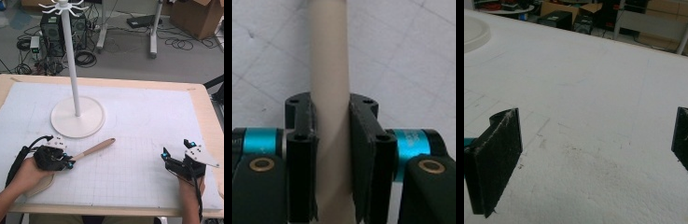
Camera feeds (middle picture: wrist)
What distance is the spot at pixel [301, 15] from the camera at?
13.0 cm
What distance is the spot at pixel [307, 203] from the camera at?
7.5 cm
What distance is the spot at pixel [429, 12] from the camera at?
14.5 cm
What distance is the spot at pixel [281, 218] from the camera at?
5.3 cm
